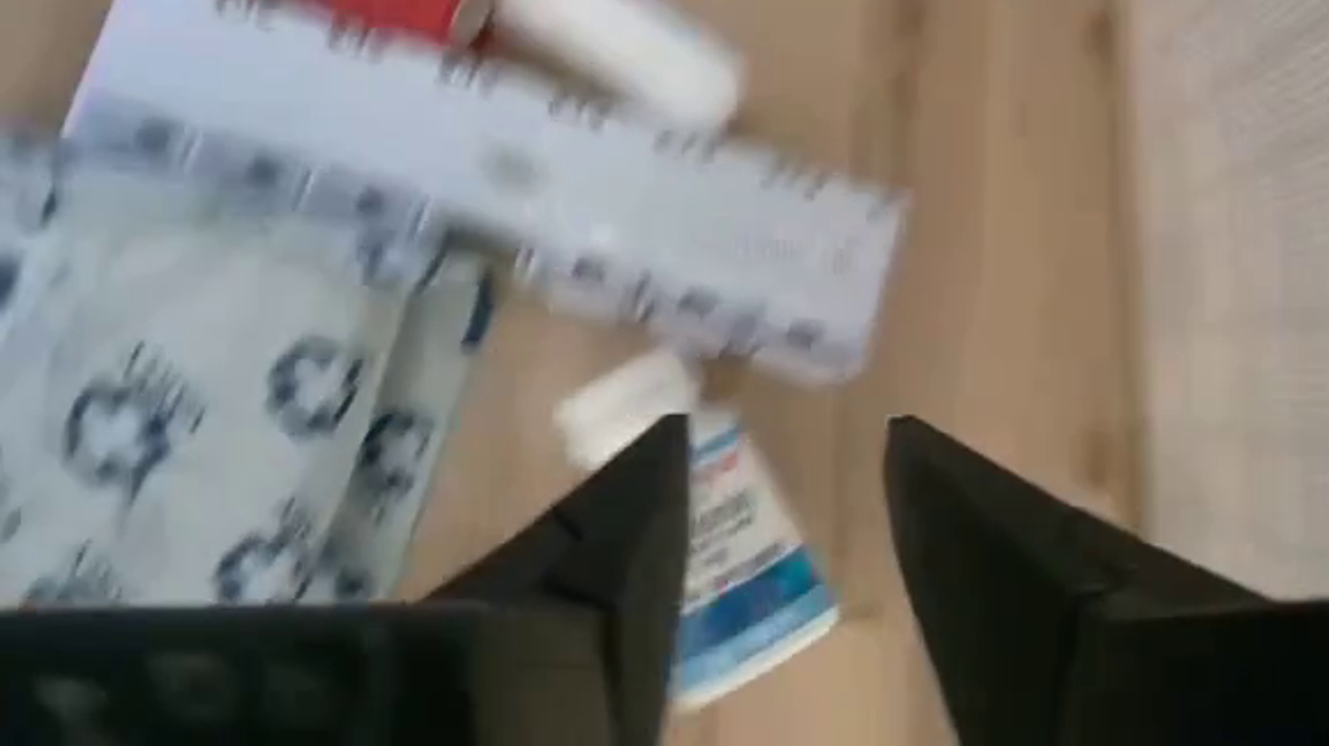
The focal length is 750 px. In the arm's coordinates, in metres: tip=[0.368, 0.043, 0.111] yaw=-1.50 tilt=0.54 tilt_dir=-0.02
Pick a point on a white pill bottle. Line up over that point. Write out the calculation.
White pill bottle: pixel (742, 567)
Going straight down, the gripper lands at: (758, 462)
Error right in the picture ≈ -0.005 m
Error up in the picture ≈ -0.025 m
Picture right, in the arm's axes = (cos(yaw), sin(yaw)) = (cos(-1.50), sin(-1.50)) = (0.071, -0.997)
Picture up, in the arm's axes = (-sin(yaw), cos(yaw)) = (0.997, 0.071)
Move = error right * picture right + error up * picture up = -0.005 * (0.071, -0.997) + (-0.025) * (0.997, 0.071) = (-0.025, 0.003) m
Target = tip + move = (0.368, 0.043) + (-0.025, 0.003) = (0.343, 0.046) m
Length of the move = sqrt((-0.025)^2 + 0.003^2) = 0.025 m
Already lined up (within 0.02 m)? 0.025 >= 0.02, so no
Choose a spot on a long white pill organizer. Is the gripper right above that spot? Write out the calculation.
Long white pill organizer: pixel (510, 171)
Going straight down, the gripper lands at: (758, 462)
Error right in the picture ≈ -0.068 m
Error up in the picture ≈ 0.079 m
Picture right, in the arm's axes = (cos(yaw), sin(yaw)) = (cos(-1.50), sin(-1.50)) = (0.071, -0.997)
Picture up, in the arm's axes = (-sin(yaw), cos(yaw)) = (0.997, 0.071)
Move = error right * picture right + error up * picture up = -0.068 * (0.071, -0.997) + 0.079 * (0.997, 0.071) = (0.074, 0.073) m
Target = tip + move = (0.368, 0.043) + (0.074, 0.073) = (0.442, 0.116) m
Length of the move = sqrt(0.074^2 + 0.073^2) = 0.104 m
Lined up (within 0.02 m)? 0.104 >= 0.02, so no
